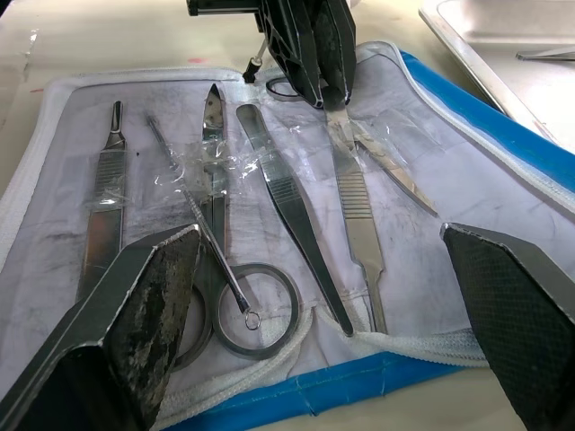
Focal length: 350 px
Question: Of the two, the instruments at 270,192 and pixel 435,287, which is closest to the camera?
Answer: Pixel 435,287

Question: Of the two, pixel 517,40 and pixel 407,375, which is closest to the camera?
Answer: Pixel 407,375

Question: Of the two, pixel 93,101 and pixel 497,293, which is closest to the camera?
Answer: Pixel 497,293

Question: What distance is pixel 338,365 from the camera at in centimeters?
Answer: 8.5cm

